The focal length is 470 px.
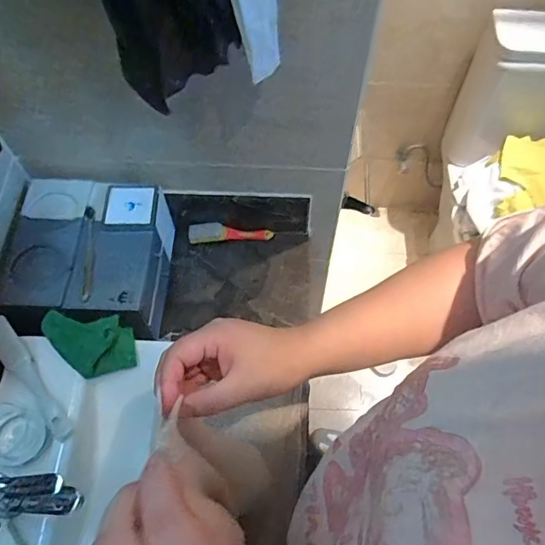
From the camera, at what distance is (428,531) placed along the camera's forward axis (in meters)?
0.226

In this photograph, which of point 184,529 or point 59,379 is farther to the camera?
point 59,379

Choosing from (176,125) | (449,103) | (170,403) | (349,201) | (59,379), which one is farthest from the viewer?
(449,103)

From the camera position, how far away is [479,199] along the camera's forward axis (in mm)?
1241

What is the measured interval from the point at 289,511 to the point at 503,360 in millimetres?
418

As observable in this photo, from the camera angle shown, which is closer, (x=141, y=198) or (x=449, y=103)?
(x=141, y=198)

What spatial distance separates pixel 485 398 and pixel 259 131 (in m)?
0.636

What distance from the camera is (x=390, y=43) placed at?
1302 millimetres

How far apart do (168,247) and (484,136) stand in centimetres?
107.8

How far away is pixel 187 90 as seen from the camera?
0.732m

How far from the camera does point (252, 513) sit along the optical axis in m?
0.549

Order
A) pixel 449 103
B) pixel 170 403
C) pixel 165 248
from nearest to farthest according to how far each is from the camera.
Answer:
pixel 170 403, pixel 165 248, pixel 449 103

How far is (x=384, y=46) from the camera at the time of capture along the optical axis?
4.298ft

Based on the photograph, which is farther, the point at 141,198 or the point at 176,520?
the point at 141,198

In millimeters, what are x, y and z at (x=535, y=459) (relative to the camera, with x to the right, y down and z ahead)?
(124, 88, 211)

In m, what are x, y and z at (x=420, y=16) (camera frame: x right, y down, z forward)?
(0.377, -0.642, 1.243)

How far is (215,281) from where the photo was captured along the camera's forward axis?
3.077 feet

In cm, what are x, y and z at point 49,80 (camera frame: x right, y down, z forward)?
(-31.8, -27.2, 72.2)

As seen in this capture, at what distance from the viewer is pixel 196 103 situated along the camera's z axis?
0.749 metres

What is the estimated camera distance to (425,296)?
41.7cm

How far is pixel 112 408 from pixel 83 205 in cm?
35.2

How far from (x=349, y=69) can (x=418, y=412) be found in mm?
566

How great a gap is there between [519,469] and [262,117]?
2.169 feet
